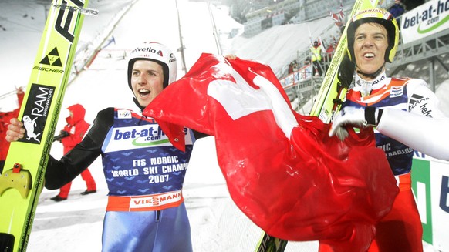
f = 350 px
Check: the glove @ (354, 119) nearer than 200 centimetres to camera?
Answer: Yes
